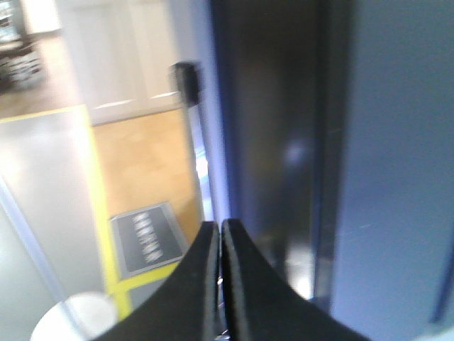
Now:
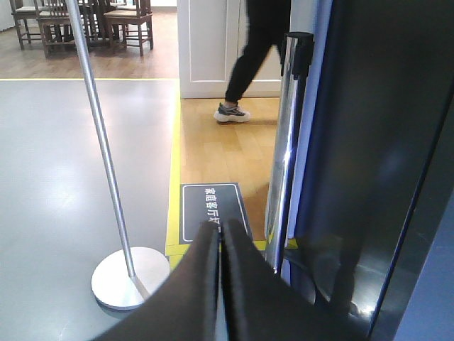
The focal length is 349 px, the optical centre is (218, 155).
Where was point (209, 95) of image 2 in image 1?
[120, 117]
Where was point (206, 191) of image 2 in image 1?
[135, 219]
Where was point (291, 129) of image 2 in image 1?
[199, 151]
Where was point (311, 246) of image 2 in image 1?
hidden
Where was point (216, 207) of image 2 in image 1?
[148, 234]
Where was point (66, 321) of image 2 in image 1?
out of view
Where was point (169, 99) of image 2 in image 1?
[77, 129]
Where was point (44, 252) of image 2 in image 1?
out of view
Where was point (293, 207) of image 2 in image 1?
[222, 216]
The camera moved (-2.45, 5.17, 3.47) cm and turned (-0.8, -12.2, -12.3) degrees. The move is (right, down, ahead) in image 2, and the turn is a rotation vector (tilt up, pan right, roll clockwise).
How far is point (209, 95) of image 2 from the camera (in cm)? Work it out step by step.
Match in image 1: (120, 117)
Lens distortion: small
Corrected for the turn = (120, 117) rotated by (0.8, 12.2, 12.3) degrees = (206, 102)
Parallax in y = 102 - 95 = 7 px, too small to triangulate
Depth by eye ≈ 299.1 cm
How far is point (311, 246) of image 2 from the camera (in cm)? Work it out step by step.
Match in image 1: hidden, so can't triangulate
Depth by eye ≈ 125.3 cm
